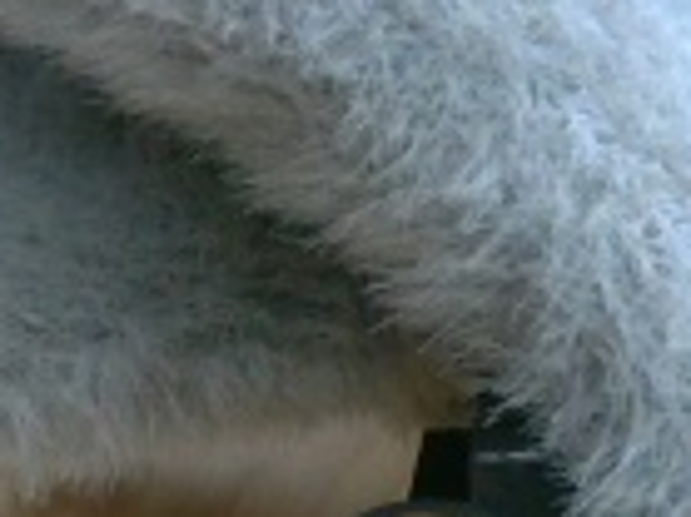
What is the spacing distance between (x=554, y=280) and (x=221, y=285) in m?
0.04

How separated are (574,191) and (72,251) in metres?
0.05

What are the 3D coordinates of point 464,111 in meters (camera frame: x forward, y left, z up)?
(0.080, -0.009, 0.011)

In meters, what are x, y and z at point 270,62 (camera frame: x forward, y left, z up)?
(0.082, 0.005, 0.014)

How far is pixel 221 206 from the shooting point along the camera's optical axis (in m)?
0.10

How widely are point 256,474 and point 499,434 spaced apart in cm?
9.2

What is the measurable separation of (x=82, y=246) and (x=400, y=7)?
0.128 feet

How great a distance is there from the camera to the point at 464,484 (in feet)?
0.29

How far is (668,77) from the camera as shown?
8.1cm

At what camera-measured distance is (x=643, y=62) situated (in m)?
0.08

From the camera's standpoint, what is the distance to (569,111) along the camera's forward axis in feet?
0.26

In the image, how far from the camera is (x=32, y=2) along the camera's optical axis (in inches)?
3.38

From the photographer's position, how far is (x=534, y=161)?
7.9 centimetres

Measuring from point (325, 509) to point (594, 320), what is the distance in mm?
99

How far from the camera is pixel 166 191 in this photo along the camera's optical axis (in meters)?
0.10

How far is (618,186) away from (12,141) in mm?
55

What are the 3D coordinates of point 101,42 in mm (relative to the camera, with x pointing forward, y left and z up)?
(86, 17, 16)

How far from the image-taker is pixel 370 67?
0.08 meters
